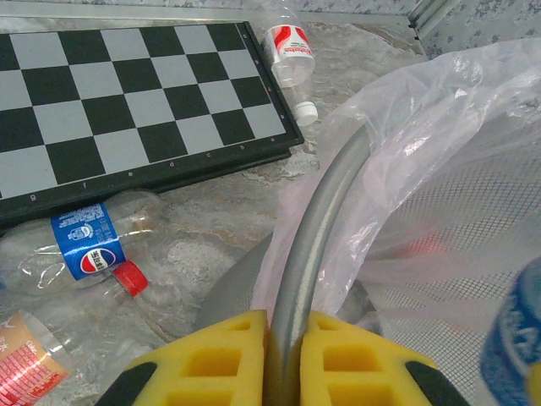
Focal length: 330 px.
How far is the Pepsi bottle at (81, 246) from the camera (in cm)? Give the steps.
Real span ~ 5.5 cm
Edge pixels: (71, 211), (91, 275)
Apparent span = sqrt((91 - 71)**2 + (275 - 211)**2) = 67 px
Depth = focal length * real span / apparent span = 330 * 5.5 / 67 = 27.1 cm
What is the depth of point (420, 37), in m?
0.694
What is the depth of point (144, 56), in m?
0.355
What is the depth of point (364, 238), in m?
0.112
